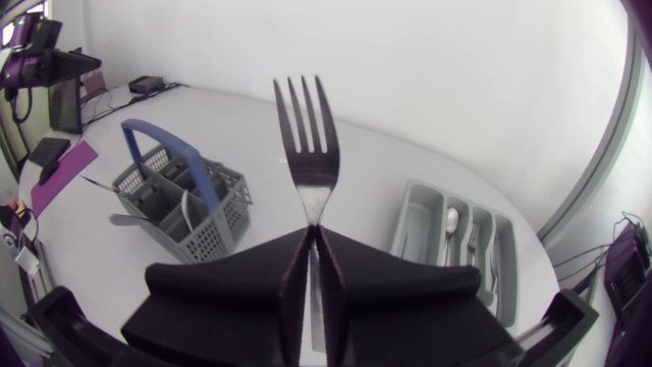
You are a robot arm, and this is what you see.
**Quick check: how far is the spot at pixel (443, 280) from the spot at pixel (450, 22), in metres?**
0.652 meters

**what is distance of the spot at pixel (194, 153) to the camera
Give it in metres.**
0.232 meters

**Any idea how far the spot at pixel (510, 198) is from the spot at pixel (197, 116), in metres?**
1.153 meters

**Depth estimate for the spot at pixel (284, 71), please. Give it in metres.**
0.726 meters

